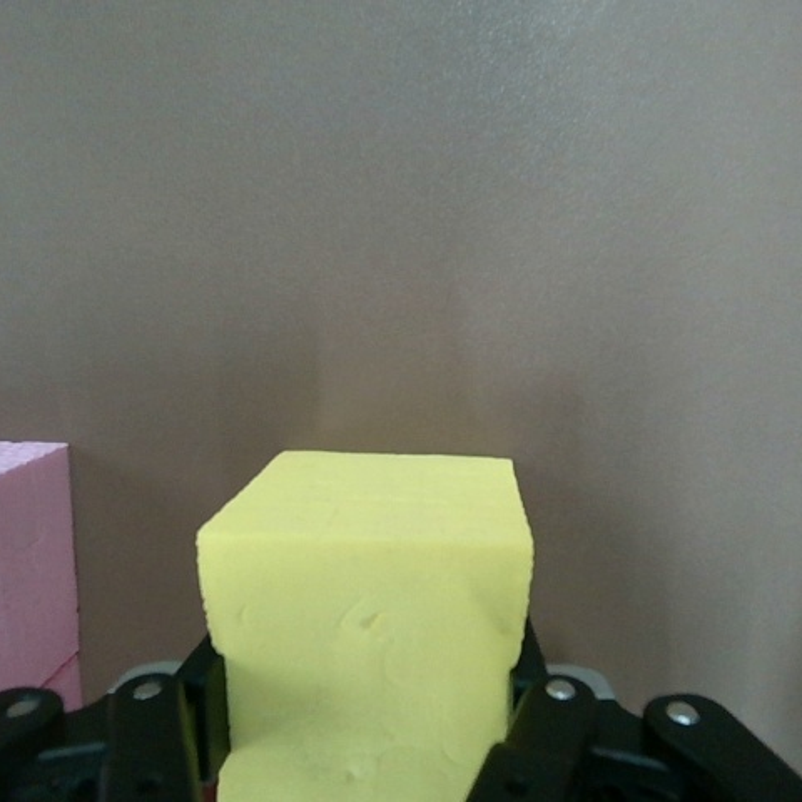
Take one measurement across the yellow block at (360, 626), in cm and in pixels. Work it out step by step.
Real size ≈ 5.9 cm
Edge pixels: (209, 626), (522, 626)
Apparent size = 522 - 209 = 313 px
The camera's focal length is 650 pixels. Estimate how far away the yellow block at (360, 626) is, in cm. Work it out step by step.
Depth = focal length * real size / apparent size = 650 * 5.9 / 313 = 12.3 cm
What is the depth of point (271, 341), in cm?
17.1
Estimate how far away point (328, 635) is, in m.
0.121
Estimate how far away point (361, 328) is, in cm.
17.0
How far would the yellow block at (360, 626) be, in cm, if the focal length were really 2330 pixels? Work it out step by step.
Depth = focal length * real size / apparent size = 2330 * 5.9 / 313 = 43.9 cm
